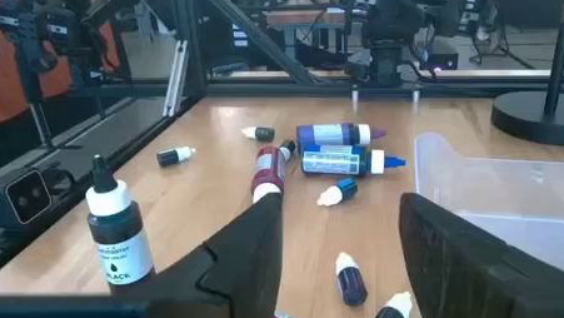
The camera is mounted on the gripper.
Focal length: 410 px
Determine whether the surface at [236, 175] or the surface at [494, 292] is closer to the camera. the surface at [494, 292]
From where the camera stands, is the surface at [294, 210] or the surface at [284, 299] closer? the surface at [284, 299]
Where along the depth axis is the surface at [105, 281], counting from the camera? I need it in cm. 34.8 cm
